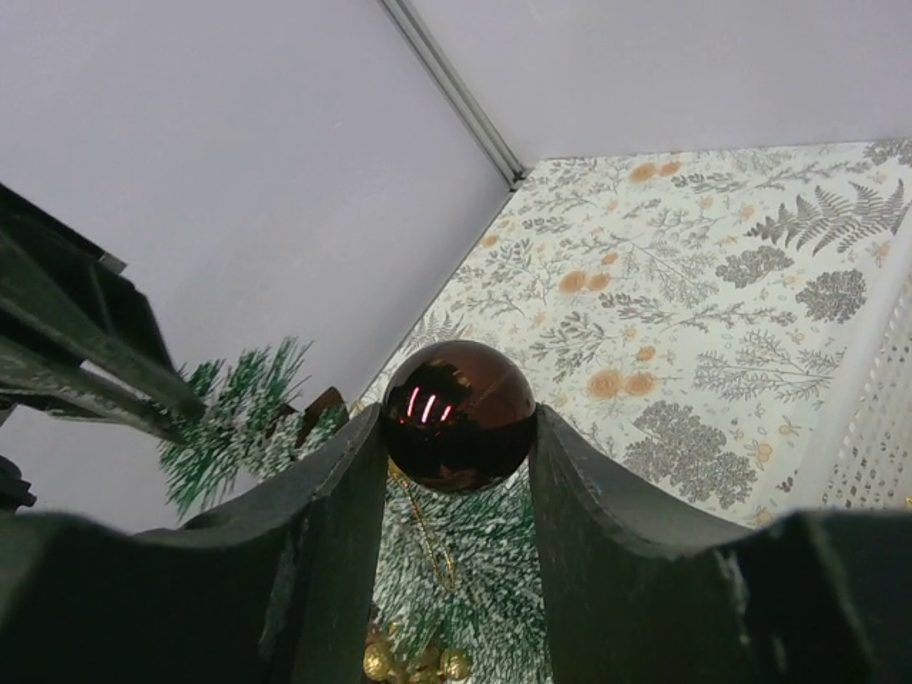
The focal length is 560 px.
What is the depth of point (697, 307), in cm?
59.8
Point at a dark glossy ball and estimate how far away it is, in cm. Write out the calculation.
Pixel: (458, 419)
Edges: (381, 416), (535, 416)
Span in the image = 535 - 381 = 154 px
True span ≈ 3.5 cm
Depth = focal length * true span / span in the image = 560 * 3.5 / 154 = 12.7 cm
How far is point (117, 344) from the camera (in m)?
0.178
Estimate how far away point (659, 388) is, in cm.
56.7
